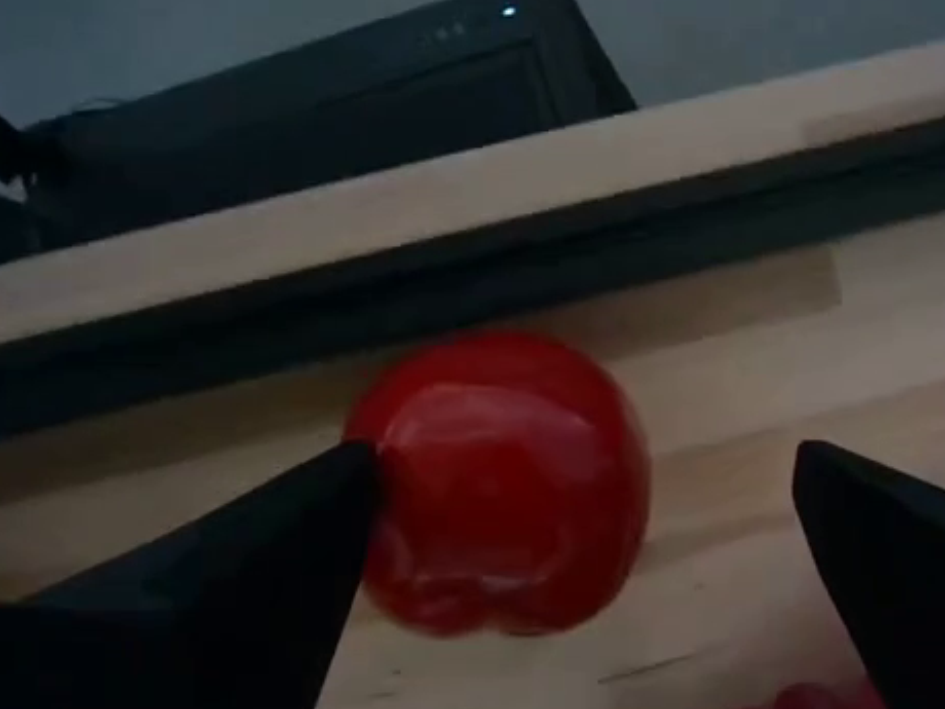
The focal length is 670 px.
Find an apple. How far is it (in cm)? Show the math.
Pixel: (500, 477)
Endpoints: (480, 330), (522, 634)
Size in pixels = √((522 − 480)² + (634 − 330)²) = 307 px
Physical size ≈ 5.0 cm
Distance from the camera = focal length × physical size ÷ size in pixels = 670 × 5.0 ÷ 307 = 10.9 cm
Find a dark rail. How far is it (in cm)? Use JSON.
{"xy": [489, 251], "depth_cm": 14.6}
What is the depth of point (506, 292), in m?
0.149
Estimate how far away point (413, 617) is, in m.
0.106
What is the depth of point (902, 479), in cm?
8.9
